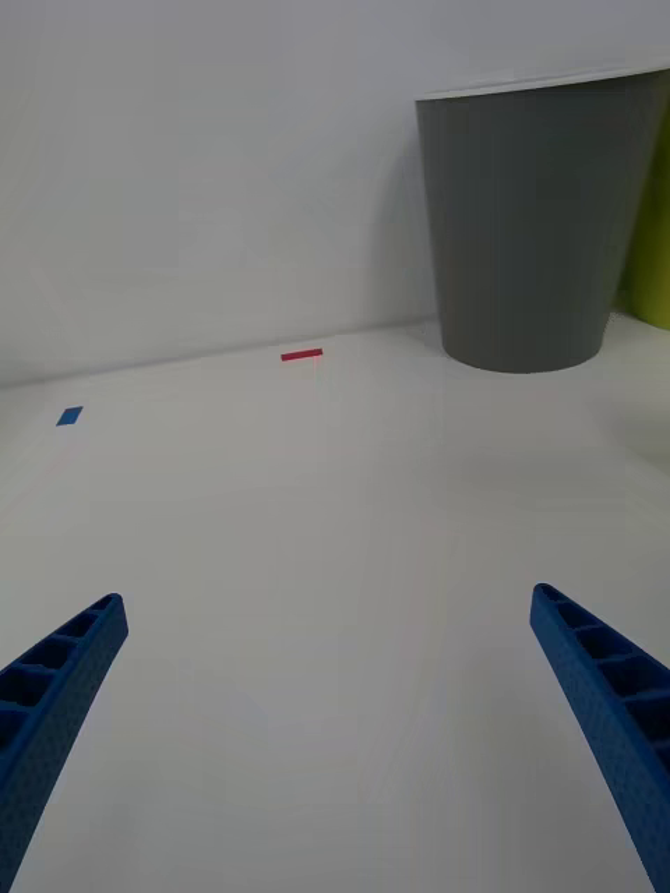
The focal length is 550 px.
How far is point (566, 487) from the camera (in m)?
0.362
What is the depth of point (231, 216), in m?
0.552
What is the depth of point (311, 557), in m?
0.330
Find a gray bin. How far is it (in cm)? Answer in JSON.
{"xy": [536, 225], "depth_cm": 42.3}
